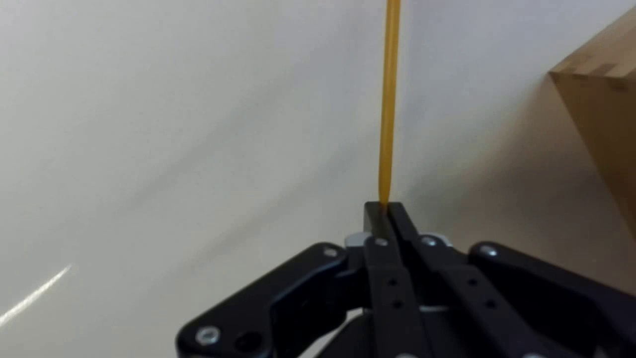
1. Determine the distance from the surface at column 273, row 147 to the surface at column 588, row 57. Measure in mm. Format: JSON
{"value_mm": 163}
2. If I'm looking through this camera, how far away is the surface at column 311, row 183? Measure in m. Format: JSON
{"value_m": 0.209}
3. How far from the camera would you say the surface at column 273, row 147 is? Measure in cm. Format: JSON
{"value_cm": 19.9}
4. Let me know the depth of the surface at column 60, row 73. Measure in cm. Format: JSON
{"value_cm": 18.0}
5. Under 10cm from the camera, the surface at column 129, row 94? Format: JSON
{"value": false}
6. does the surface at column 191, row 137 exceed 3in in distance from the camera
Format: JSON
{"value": true}
